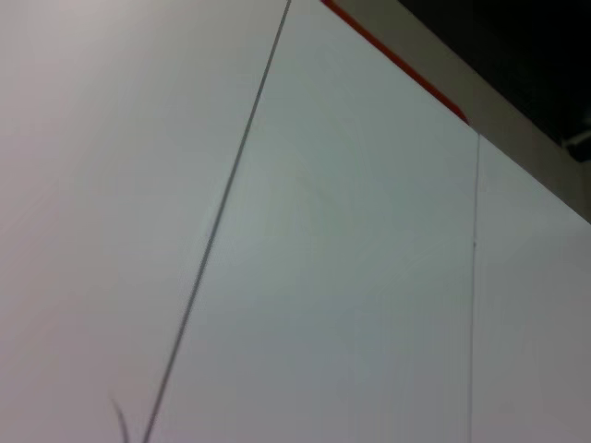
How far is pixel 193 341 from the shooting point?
498 millimetres

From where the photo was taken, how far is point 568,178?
273.5cm

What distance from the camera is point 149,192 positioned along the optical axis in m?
0.510

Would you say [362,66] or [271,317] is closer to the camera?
[271,317]

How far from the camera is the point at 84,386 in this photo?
0.433 m

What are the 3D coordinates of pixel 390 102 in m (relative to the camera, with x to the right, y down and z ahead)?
(0.138, -0.166, 0.770)

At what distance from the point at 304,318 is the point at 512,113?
7.440 feet

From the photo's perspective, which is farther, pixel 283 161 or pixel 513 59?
pixel 513 59

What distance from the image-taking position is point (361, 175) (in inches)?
27.29

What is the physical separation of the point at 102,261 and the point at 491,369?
530 mm

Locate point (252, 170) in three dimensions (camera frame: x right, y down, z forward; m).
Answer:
(-0.039, -0.057, 0.590)

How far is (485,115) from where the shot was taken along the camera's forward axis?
2.363 metres

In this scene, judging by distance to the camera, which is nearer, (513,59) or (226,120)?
(226,120)

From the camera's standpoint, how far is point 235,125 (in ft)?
1.941

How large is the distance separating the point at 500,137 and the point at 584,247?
59.35 inches

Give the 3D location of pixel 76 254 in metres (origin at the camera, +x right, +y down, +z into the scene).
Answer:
(-0.171, 0.024, 0.456)

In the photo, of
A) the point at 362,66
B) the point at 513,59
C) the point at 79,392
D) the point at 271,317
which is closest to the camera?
the point at 79,392

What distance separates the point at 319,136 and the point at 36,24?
0.317 metres

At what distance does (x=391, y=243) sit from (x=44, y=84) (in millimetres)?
421

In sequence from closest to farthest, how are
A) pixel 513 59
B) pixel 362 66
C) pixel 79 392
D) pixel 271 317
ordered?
pixel 79 392
pixel 271 317
pixel 362 66
pixel 513 59

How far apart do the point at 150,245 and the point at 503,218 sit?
1.921ft

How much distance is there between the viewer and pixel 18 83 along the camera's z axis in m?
0.464

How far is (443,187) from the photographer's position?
79.4 centimetres
